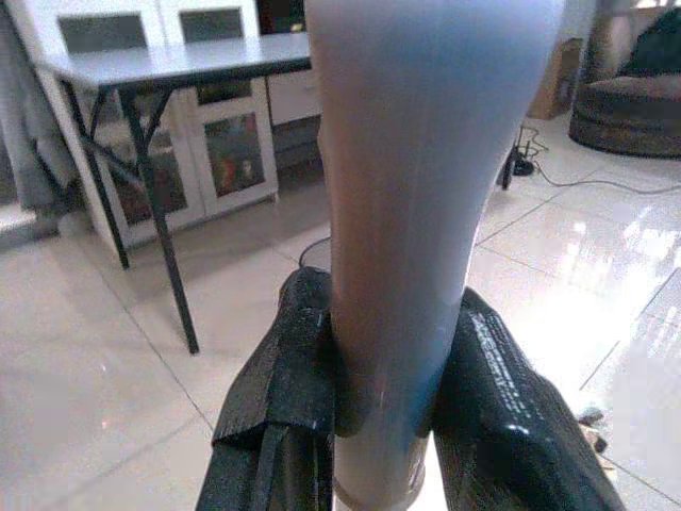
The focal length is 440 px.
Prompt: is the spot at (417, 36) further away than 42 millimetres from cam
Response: yes

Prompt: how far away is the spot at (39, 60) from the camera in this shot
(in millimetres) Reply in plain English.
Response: The z-distance from the camera to the spot at (39, 60) is 1139 millimetres.

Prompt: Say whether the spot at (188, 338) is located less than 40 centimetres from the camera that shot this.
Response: no

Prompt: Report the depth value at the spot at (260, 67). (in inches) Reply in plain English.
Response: The spot at (260, 67) is at a depth of 36.0 inches.

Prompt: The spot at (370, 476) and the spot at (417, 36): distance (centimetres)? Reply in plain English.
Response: The real-world distance between the spot at (370, 476) and the spot at (417, 36) is approximately 7.8 centimetres.

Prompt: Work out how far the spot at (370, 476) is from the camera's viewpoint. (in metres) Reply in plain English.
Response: The depth of the spot at (370, 476) is 0.086 metres.

